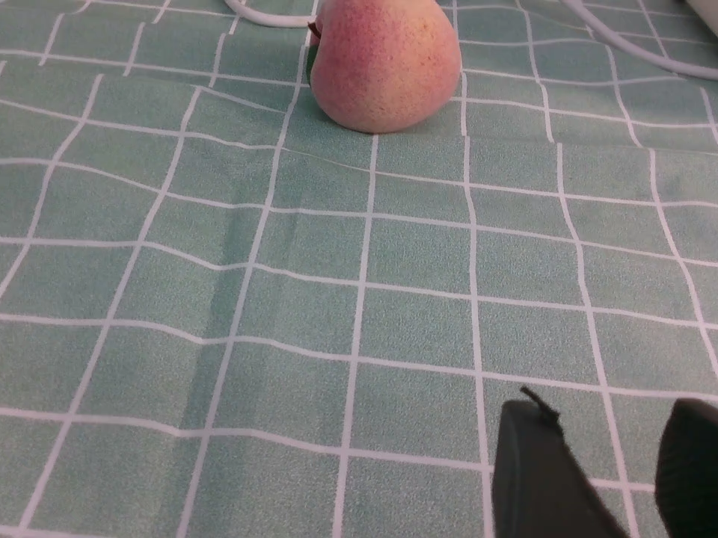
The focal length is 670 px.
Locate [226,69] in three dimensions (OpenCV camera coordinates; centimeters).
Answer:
(-7.3, -11.0, 37.3)

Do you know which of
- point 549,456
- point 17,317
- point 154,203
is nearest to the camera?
point 549,456

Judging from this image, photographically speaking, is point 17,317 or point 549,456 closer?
point 549,456

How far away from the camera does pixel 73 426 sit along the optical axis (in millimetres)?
210

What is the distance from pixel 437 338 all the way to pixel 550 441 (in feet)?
0.516

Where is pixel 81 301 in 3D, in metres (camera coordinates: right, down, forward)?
(-0.101, 0.012, 0.245)

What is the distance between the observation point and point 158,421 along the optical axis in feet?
0.703

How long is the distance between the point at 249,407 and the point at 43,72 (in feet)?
0.738

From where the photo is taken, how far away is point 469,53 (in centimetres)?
42.5

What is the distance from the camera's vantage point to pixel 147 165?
0.302 m

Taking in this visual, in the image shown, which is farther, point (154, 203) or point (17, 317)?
point (154, 203)

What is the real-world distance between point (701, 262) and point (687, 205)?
0.134 ft

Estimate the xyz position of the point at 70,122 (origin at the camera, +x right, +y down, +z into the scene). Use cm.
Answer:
(-13.5, -6.9, 31.5)

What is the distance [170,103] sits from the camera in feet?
1.106

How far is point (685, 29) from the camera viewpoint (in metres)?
0.487

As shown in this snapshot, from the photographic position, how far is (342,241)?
0.284m

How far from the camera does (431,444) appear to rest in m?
0.221

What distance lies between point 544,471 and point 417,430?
13.9cm

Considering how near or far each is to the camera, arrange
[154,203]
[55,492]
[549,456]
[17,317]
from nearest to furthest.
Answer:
1. [549,456]
2. [55,492]
3. [17,317]
4. [154,203]

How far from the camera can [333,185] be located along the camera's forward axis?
1.015 ft

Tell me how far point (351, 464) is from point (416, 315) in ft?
0.228

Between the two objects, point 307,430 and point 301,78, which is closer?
point 307,430

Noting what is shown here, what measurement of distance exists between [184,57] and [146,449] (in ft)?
0.799
